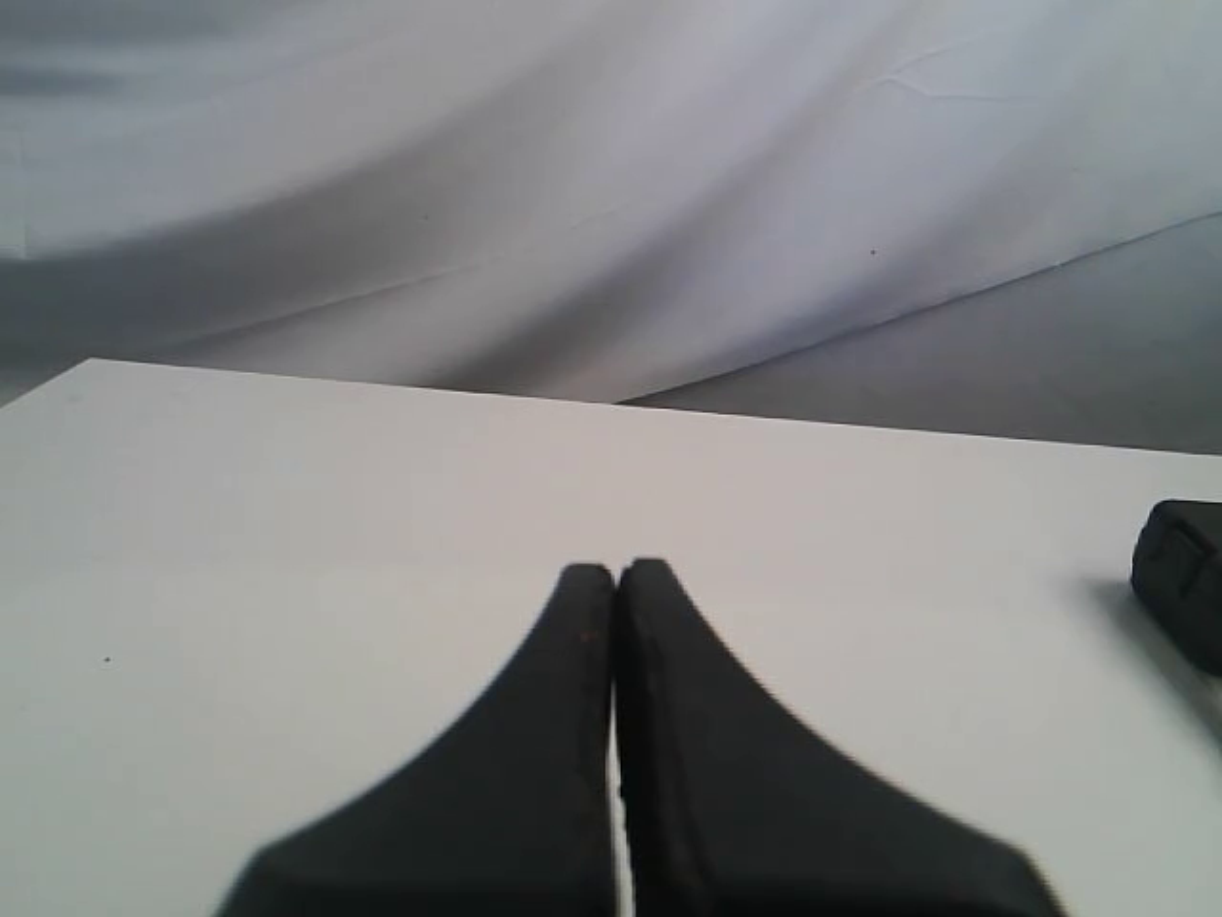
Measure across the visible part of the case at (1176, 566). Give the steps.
Actual span ≈ 7.4 cm
Endpoints: (1176, 501), (1176, 648)
Apparent span = 648 − 501 = 147 px
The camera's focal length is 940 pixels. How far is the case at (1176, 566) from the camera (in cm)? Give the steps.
Distance from the camera = focal length × actual span ÷ apparent span = 940 × 7.4 ÷ 147 = 47.3 cm
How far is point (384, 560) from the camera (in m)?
0.508
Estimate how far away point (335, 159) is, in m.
0.897
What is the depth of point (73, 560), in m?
0.495
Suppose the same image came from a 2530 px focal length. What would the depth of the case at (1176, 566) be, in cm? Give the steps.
Distance from the camera = focal length × actual span ÷ apparent span = 2530 × 7.4 ÷ 147 = 127.4 cm
